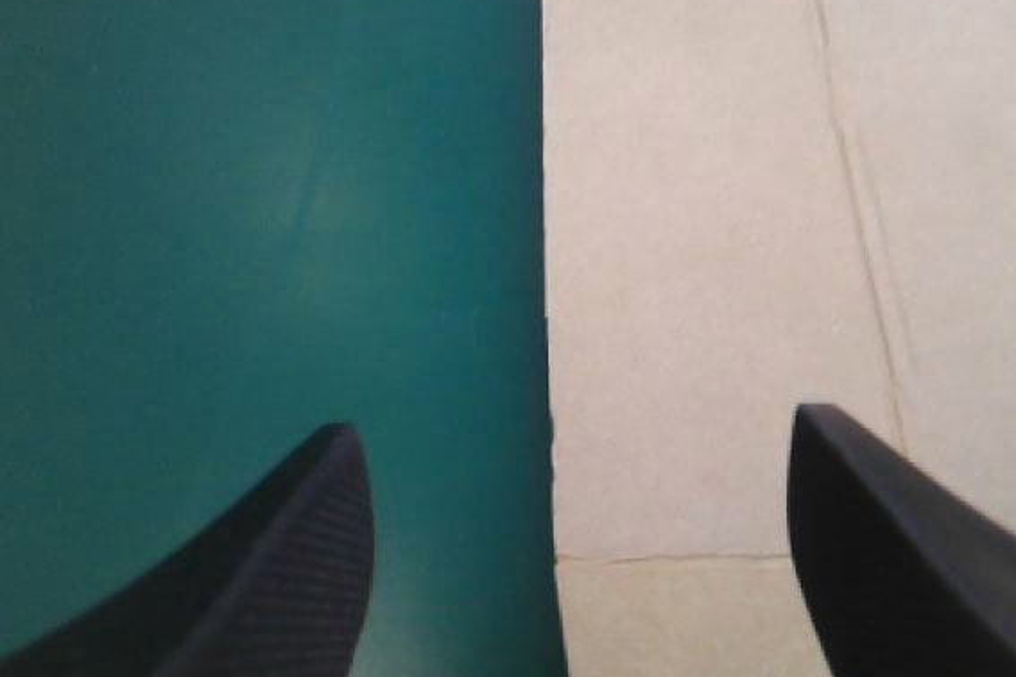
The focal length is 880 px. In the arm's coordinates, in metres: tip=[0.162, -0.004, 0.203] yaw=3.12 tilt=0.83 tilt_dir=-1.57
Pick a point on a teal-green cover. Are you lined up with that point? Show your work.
Teal-green cover: at (273, 65)
Where the gripper would land, going straight down: (589, 584)
Error right in the image ≈ -0.113 m
Error up in the image ≈ 0.189 m
Image right, in the arm's axes = (cos(yaw), sin(yaw)) = (cos(3.12), sin(3.12)) = (-1.000, 0.022)
Image up, in the arm's axes = (-sin(yaw), cos(yaw)) = (-0.022, -1.000)
Move = error right * image right + error up * image up = -0.113 * (-1.000, 0.022) + 0.189 * (-0.022, -1.000) = (0.109, -0.191) m
New position = tip + move = (0.162, -0.004) + (0.109, -0.191) = (0.271, -0.195) m
Distance to move = sqrt(0.109^2 + (-0.191)^2) = 0.220 m
Lined up (within 0.02 m)? 0.220 >= 0.02, so no
